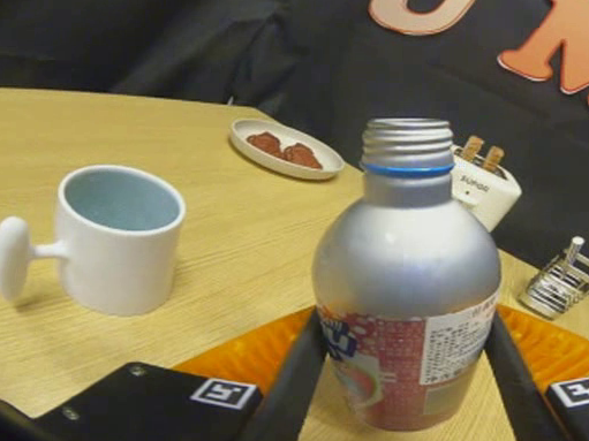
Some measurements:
* **camera range to point (378, 335):** 10.6 cm
* **the orange ribbed coaster located at (569, 350) z-depth:** 8.8 cm
* **front-most of the white cup located at (120, 241), the silver bottle located at (405, 270):** the silver bottle
